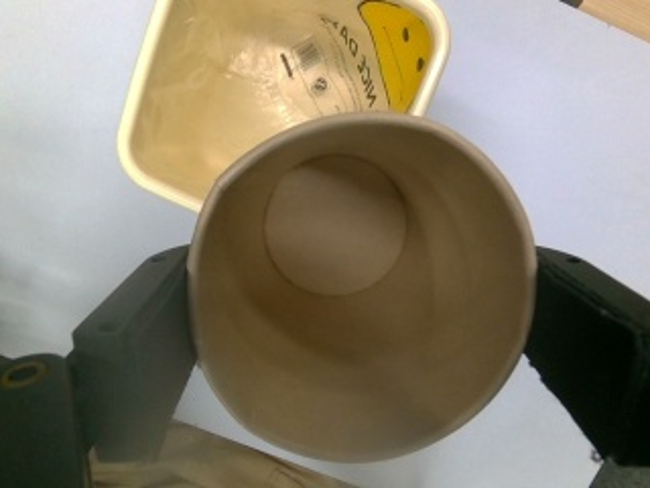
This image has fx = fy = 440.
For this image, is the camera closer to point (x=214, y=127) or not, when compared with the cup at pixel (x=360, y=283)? nope
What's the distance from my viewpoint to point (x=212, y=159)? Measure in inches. roughly 15.2 in
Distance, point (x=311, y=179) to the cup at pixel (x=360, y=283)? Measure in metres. roughly 0.046 m
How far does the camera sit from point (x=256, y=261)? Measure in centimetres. roughly 15.9 cm
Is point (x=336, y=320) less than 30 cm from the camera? yep
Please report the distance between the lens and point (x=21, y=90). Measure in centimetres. roughly 37.7 cm
